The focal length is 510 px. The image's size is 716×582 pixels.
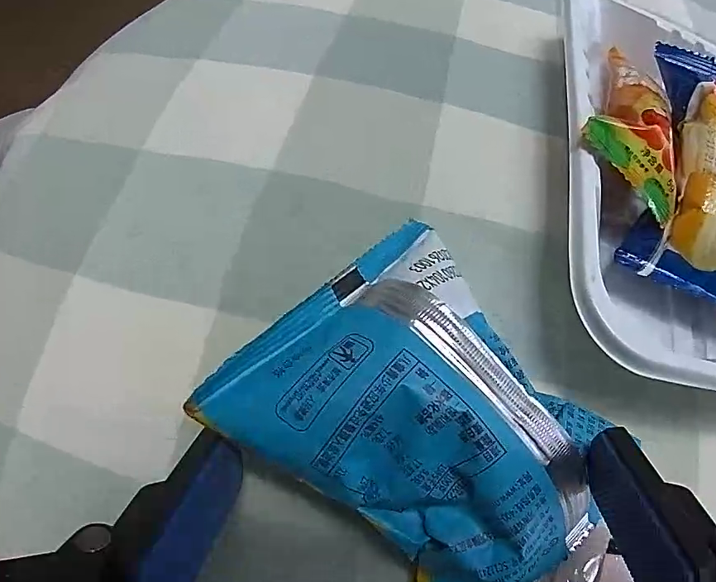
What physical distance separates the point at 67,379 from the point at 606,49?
275 mm

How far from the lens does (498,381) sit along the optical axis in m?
0.107

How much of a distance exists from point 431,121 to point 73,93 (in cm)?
16.3

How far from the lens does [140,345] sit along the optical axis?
14.7 cm

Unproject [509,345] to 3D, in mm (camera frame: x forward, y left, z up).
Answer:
(155, -47, -17)

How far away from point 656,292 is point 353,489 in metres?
0.131

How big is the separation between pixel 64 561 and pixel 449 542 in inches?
3.26

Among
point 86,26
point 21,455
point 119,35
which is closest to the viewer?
point 21,455

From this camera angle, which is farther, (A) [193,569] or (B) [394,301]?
(B) [394,301]

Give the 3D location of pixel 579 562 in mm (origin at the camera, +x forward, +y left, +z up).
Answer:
(124, -63, -80)

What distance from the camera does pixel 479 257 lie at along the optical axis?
169mm

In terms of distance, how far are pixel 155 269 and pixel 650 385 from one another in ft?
0.560

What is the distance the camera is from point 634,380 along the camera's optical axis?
15.2 centimetres

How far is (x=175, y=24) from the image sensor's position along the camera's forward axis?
22.4 centimetres

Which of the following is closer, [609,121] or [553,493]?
[553,493]

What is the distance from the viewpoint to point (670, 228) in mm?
154

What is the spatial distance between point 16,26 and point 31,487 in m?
1.457

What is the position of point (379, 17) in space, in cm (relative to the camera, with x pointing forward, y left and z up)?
(23.2, -0.8, 13.7)

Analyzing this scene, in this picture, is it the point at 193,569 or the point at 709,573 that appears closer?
the point at 709,573

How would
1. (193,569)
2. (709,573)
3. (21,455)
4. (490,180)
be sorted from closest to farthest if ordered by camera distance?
(709,573)
(193,569)
(21,455)
(490,180)

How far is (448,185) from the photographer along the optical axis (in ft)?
0.598

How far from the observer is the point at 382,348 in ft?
0.350

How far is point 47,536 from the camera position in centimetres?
11.7
